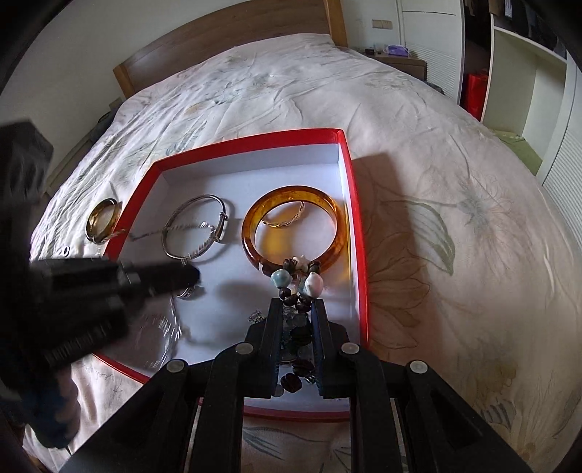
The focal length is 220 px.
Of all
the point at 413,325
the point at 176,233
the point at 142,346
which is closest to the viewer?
the point at 413,325

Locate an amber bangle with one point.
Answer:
[255,251]

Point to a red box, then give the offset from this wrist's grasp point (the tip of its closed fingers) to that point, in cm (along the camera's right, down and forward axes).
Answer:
[355,204], offset (3.4, -6.2, 0.0)

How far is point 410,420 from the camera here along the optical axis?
0.05m

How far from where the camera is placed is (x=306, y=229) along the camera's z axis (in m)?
0.17

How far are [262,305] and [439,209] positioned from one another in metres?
0.14

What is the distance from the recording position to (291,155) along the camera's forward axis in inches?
7.79

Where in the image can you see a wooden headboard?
(226, 47)

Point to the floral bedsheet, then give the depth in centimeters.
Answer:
(455, 226), 12.6 centimeters

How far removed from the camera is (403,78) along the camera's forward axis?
311mm

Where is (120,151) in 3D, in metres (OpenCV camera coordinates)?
(-0.476, -0.259, 0.425)

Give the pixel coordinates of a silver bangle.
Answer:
(195, 233)

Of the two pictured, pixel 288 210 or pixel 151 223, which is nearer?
pixel 288 210

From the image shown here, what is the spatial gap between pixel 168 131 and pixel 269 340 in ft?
1.56

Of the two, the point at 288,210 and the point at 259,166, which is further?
the point at 259,166

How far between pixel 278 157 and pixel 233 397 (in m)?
0.20

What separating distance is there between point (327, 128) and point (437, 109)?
17.4 cm

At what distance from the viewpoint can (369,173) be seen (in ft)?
0.58

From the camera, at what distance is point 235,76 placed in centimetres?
62.1

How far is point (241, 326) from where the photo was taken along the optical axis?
5.36 inches

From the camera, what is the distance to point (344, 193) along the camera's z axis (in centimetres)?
16.8

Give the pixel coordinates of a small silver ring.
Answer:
(183,294)

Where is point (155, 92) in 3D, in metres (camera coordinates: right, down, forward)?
(-0.886, -0.977, 0.947)
